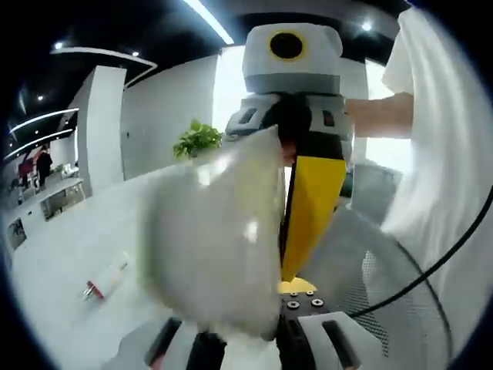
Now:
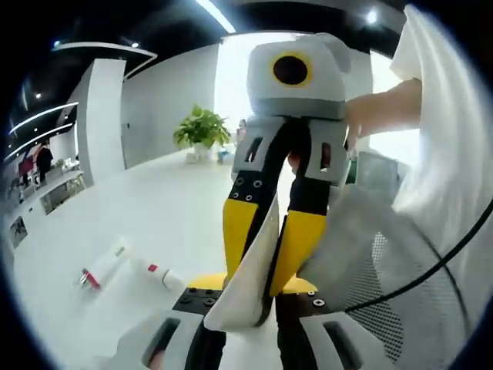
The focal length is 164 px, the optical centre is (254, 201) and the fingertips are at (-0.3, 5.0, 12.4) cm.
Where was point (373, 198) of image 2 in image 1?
[364, 219]
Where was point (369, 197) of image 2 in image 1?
[360, 218]
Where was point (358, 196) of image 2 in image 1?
[350, 217]
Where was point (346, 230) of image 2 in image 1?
[339, 245]
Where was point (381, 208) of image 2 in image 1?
[370, 229]
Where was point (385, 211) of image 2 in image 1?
[374, 232]
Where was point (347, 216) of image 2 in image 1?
[339, 233]
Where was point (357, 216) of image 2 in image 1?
[348, 235]
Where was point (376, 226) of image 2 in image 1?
[366, 245]
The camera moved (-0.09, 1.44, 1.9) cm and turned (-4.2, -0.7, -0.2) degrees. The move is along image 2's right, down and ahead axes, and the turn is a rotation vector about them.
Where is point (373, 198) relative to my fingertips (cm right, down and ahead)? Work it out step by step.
Same point in image 1: (364, 219)
Lens distortion: too large to triangulate
Estimated depth ≈ 19.1 cm
Right of the camera ≈ 17.4 cm
Down from the camera ≈ -0.5 cm
Offset = (right, down, depth) − fingertips = (17.4, -0.5, 19.1) − (-0.3, 5.0, 12.4) = (17.7, -5.5, 6.7) cm
If I closed now, would that point be between the fingertips? no
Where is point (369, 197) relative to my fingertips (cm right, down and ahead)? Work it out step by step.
Same point in image 1: (360, 218)
Lens distortion: too large to triangulate
Estimated depth ≈ 19.8 cm
Right of the camera ≈ 17.0 cm
Down from the camera ≈ -0.6 cm
Offset = (right, down, depth) − fingertips = (17.0, -0.6, 19.8) − (-0.3, 5.0, 12.4) = (17.3, -5.6, 7.4) cm
If I closed now, would that point be between the fingertips? no
